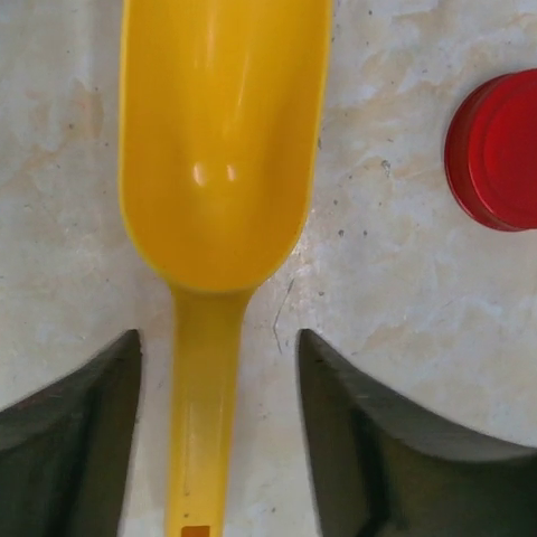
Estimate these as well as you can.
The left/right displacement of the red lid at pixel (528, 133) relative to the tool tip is 11.9 centimeters to the right.
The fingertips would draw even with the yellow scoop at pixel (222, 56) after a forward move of 6.0 centimeters.
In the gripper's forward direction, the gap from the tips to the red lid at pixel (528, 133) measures 8.1 centimeters.
